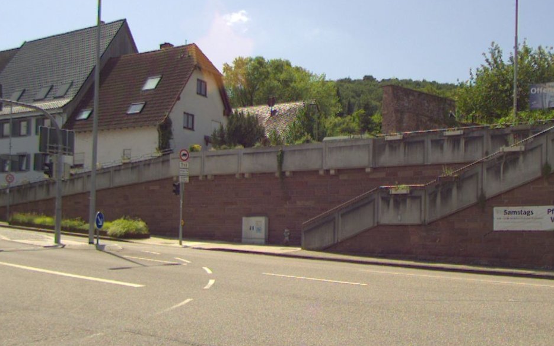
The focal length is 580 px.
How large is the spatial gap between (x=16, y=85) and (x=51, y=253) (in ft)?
129

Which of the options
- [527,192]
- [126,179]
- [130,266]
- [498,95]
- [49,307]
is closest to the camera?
[49,307]

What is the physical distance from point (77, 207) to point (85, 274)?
27252 mm

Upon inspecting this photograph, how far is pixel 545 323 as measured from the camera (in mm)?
7661

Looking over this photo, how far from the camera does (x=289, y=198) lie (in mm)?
29137

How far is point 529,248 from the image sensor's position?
64.4ft

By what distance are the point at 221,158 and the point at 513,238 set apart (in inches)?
632

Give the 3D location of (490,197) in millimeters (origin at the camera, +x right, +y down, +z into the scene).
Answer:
(7592, 851, 20568)

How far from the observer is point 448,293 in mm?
10458

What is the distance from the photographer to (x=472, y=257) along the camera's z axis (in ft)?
68.0

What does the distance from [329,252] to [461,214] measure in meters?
5.09

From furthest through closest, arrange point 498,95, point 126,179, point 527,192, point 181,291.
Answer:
point 498,95
point 126,179
point 527,192
point 181,291

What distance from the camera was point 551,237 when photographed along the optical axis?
19.1m

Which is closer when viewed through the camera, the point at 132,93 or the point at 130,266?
the point at 130,266

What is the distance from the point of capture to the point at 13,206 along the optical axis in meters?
42.0

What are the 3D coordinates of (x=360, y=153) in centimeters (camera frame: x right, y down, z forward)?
(381, -82, 2657)

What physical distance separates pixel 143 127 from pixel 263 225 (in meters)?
16.1

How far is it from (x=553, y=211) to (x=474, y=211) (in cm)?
266

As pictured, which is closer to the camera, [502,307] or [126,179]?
[502,307]

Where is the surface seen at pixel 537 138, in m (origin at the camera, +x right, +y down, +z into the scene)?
(8.83, -1.11, 19.68)

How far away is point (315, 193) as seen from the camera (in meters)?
28.4

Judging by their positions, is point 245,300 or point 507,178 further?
point 507,178

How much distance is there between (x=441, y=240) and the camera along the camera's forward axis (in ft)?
70.6
